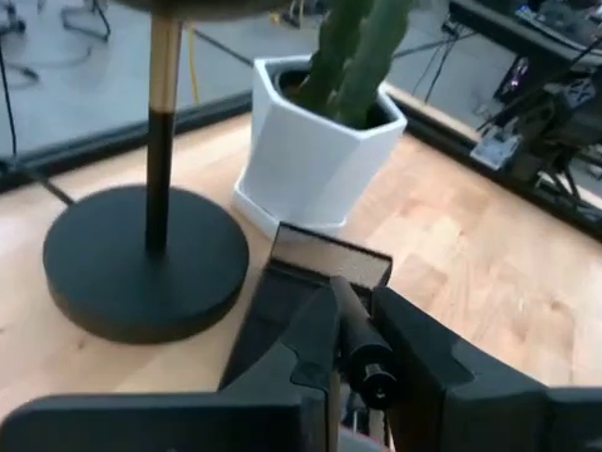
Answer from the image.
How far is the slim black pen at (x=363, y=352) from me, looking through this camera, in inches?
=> 3.0in
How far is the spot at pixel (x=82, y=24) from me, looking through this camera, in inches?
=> 106.6in
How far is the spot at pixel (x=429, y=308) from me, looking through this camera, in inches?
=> 15.4in
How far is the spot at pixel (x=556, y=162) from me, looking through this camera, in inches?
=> 24.0in
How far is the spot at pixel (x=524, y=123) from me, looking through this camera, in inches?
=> 24.1in
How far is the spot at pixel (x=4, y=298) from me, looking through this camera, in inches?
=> 11.2in
